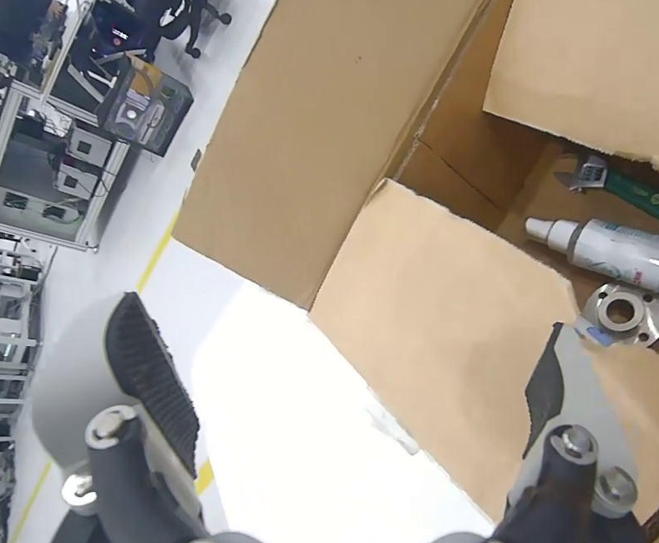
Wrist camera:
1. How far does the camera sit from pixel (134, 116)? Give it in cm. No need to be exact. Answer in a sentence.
Seen from the camera, pixel (134, 116) lies at a depth of 271 cm.
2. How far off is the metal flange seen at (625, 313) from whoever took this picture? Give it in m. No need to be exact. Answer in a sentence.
Relative to the camera, the metal flange seen at (625, 313) sits at a depth of 0.29 m.
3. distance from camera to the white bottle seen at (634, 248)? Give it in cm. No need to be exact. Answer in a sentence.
From the viewpoint of this photo, the white bottle seen at (634, 248) is 27 cm away.
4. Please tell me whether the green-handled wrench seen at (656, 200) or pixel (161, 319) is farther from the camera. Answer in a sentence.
In this photo, of the green-handled wrench seen at (656, 200) and pixel (161, 319), the more distant one is pixel (161, 319).
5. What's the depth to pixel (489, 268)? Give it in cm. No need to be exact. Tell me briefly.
Looking through the camera, pixel (489, 268) is about 21 cm away.
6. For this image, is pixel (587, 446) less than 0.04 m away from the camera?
No
